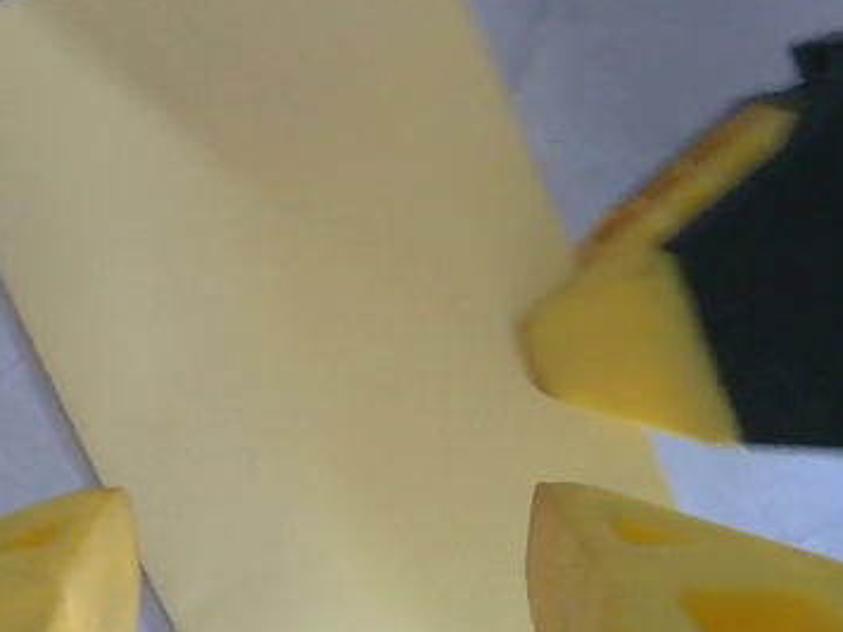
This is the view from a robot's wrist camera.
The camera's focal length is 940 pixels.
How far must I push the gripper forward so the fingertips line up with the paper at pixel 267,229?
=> 89 mm along the approach axis.
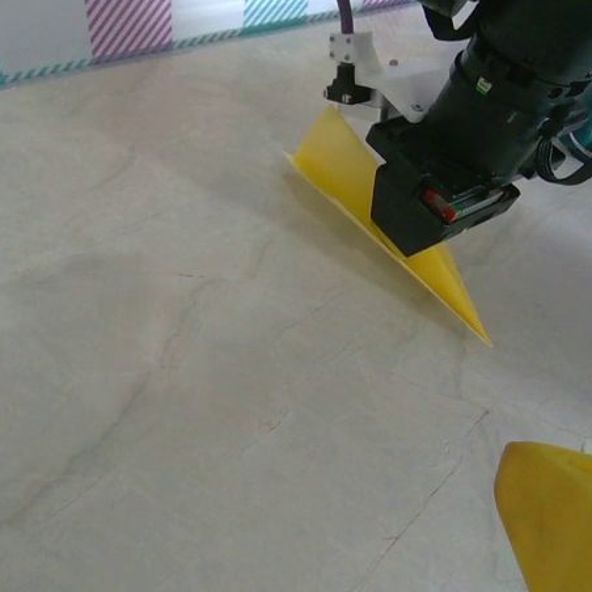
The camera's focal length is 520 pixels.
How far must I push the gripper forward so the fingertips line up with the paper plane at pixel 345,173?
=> 304 mm along the approach axis.
